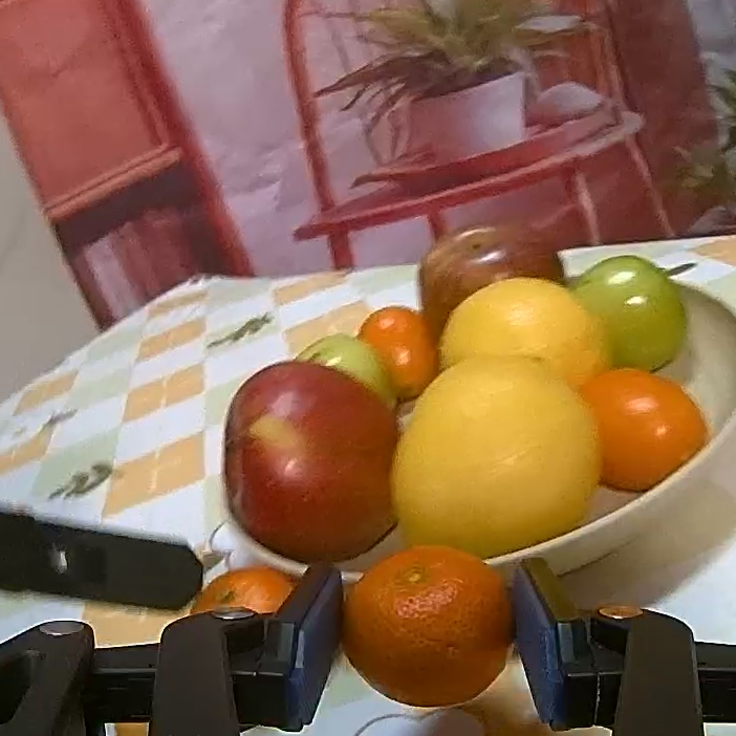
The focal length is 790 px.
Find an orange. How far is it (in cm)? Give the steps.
Pixel: (425, 620)
Endpoints: (427, 546), (427, 706)
Span in pixels = 706 − 546 = 160 px
Physical span ≈ 2.9 cm
Depth = focal length × physical span ÷ span in pixels = 790 × 2.9 ÷ 160 = 14.3 cm
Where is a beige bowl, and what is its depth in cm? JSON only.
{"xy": [716, 364], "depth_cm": 26.8}
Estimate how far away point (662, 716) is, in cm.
7.1
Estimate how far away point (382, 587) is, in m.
0.137
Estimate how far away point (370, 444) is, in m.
0.241
